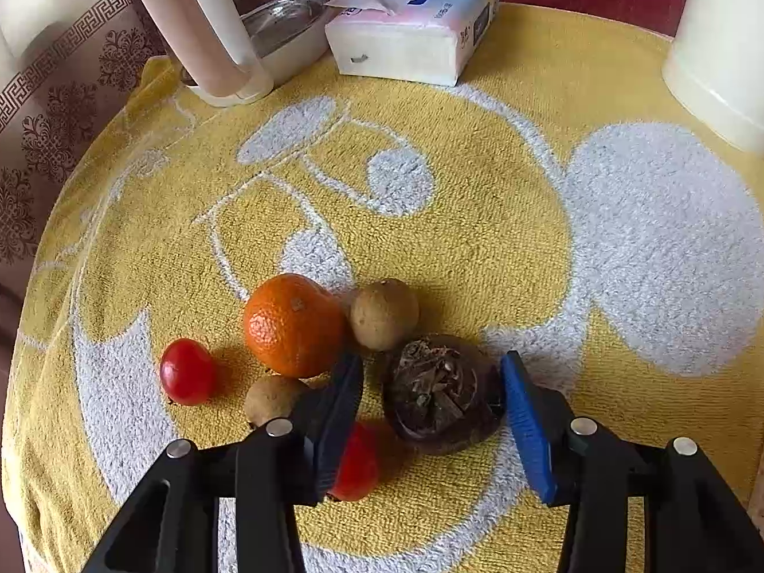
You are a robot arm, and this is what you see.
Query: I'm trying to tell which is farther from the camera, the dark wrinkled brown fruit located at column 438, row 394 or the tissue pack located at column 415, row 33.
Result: tissue pack
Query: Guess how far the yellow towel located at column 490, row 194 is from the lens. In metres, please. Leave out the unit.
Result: 0.158
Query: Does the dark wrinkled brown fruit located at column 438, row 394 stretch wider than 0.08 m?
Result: no
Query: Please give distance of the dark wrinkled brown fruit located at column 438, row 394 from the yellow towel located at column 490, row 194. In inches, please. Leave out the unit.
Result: 3.7
